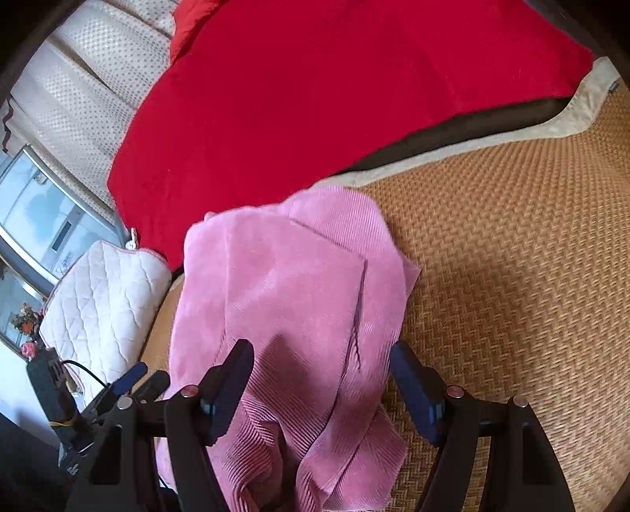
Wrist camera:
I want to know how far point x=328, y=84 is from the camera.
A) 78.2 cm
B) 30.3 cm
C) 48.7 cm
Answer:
B
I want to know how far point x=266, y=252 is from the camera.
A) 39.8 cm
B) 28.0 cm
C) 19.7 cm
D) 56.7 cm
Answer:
C
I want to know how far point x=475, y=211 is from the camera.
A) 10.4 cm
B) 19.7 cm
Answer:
B
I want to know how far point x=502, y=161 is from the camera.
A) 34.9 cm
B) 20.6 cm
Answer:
B
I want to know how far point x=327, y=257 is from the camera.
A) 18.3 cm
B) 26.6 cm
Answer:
A
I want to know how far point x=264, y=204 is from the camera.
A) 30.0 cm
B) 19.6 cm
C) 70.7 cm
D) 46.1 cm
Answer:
D
